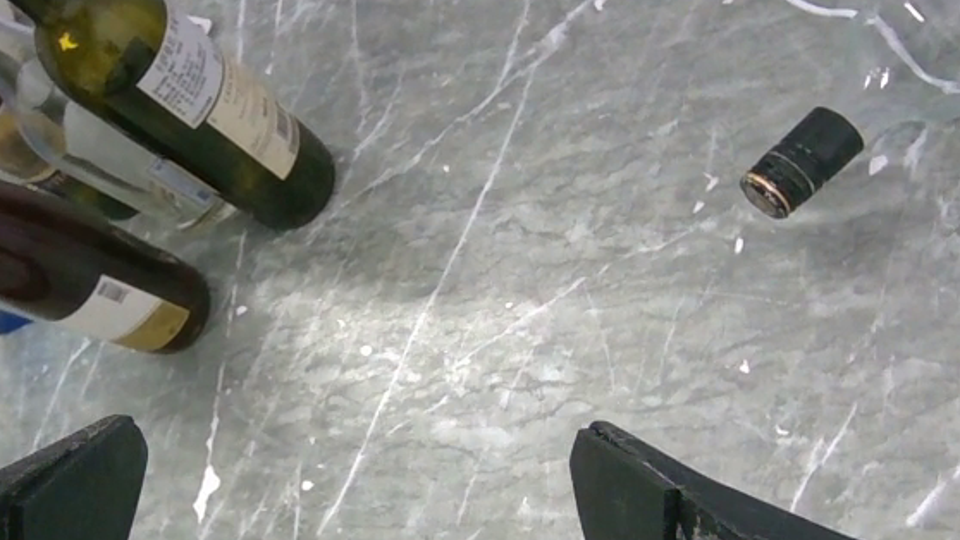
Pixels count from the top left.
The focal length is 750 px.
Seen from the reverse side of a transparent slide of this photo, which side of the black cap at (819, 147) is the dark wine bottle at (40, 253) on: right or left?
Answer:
right
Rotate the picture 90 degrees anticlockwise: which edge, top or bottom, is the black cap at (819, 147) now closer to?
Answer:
top
